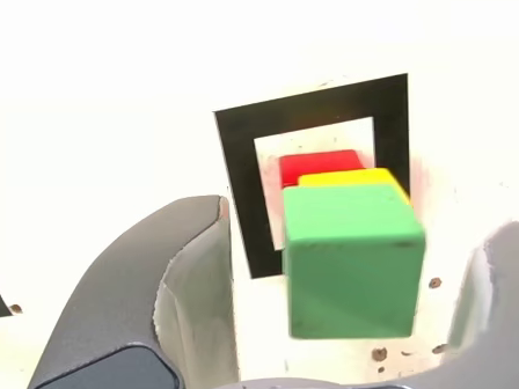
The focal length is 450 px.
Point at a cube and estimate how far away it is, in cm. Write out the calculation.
Position in the image: (295, 166)
Edges: (281, 172), (357, 155)
Size in the image = √((357 - 281)² + (172 - 155)²) = 78 px
Actual size ≈ 4.1 cm
Distance from the camera = focal length × actual size / size in the image = 450 × 4.1 / 78 = 23.7 cm
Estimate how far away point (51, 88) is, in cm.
23.5
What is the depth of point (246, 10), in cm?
21.1
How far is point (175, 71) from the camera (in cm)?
22.6
